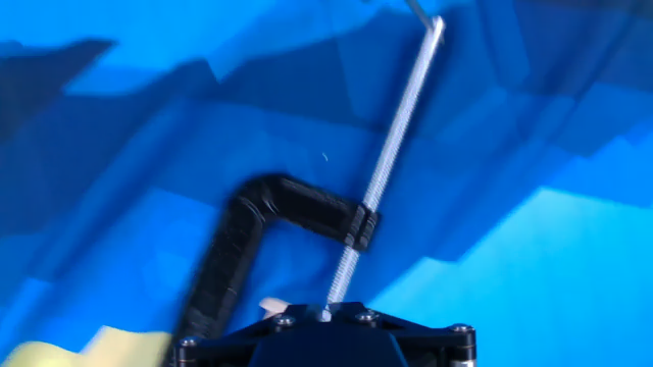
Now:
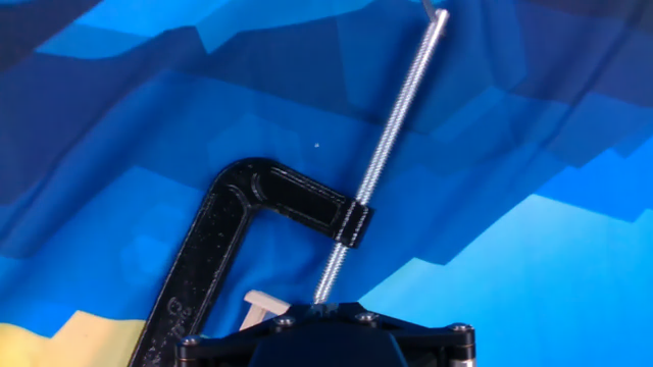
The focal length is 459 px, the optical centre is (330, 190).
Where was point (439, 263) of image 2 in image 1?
[451, 264]
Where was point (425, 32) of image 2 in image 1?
[424, 42]
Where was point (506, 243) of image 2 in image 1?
[518, 241]
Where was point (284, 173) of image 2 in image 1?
[293, 185]
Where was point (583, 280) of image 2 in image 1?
[600, 275]
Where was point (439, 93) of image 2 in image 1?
[440, 98]
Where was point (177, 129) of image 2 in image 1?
[191, 150]
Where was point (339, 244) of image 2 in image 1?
[349, 248]
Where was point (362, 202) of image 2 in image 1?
[371, 208]
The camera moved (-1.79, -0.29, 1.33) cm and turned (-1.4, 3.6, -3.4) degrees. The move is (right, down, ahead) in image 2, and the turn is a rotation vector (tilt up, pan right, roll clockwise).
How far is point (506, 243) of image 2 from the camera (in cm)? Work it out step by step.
In image 1: (518, 241)
Lens distortion: small
Without the rotation = (518, 241) rotated by (1.4, -3.6, 3.4) degrees = (482, 239)
Disparity in x = 482 − 506 = -24 px
Pixels from centre = 482 − 330 = 152 px
Depth = (focal length × move right − pixels from centre × move ahead) ÷ disparity = (459 × (-1.79) − 152 × 1.33) ÷ (-24) = (-821.61 − 202.16) ÷ (-24) = -1023.77 ÷ (-24) = 42.7 cm
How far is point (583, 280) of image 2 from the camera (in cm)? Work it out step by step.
In image 1: (600, 275)
Lens distortion: small
Without the rotation = (600, 275) rotated by (1.4, -3.6, 3.4) degrees = (557, 275)
Disparity in x = 557 − 583 = -26 px
Pixels from centre = 557 − 330 = 227 px
Depth = (focal length × move right − pixels from centre × move ahead) ÷ disparity = (459 × (-1.79) − 227 × 1.33) ÷ (-26) = (-821.61 − 301.91) ÷ (-26) = -1123.52 ÷ (-26) = 43.2 cm
